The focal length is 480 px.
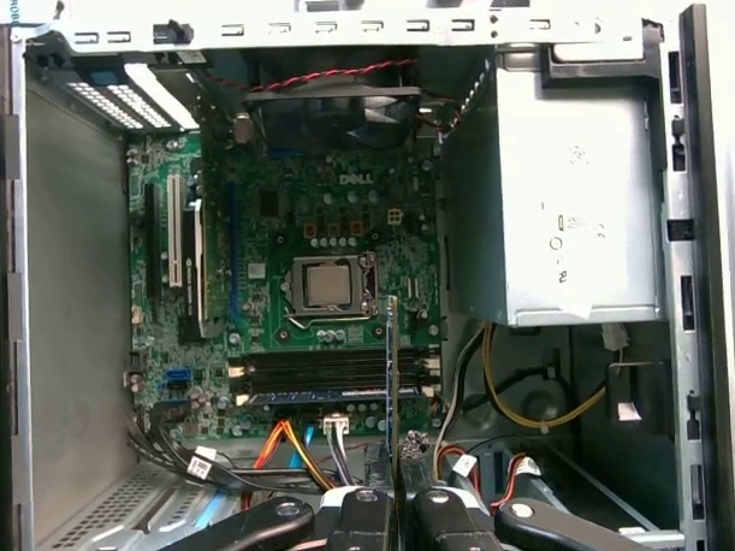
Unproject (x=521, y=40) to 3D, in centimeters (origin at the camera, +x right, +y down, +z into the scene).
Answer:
(7.4, -11.4, 23.0)

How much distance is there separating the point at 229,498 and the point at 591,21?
343mm

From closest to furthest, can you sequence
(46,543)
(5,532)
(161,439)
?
(5,532)
(46,543)
(161,439)

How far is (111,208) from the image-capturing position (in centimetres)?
35.2

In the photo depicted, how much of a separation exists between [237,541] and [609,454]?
0.30 meters

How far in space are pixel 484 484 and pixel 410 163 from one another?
26.2 cm

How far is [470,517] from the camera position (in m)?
0.11

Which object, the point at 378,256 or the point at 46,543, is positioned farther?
the point at 378,256

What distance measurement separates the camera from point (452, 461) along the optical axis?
342 mm

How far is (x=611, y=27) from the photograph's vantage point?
232mm

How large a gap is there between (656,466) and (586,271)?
0.12 meters

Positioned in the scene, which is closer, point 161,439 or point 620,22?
point 620,22

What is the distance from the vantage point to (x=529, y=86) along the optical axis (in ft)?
0.79

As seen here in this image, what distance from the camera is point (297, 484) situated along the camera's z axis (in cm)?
32.3

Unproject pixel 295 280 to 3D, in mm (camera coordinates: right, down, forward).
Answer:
(-56, 4, 372)

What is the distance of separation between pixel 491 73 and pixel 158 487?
1.106ft

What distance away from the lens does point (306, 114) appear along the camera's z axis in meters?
0.27

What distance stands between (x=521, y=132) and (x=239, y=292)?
237 mm

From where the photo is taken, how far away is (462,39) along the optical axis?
22.9 centimetres

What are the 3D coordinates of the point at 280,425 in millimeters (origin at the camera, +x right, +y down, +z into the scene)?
(-62, 108, 342)

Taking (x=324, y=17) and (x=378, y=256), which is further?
(x=378, y=256)

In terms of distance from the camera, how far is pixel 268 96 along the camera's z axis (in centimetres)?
23.7

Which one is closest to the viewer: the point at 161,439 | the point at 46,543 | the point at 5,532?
the point at 5,532
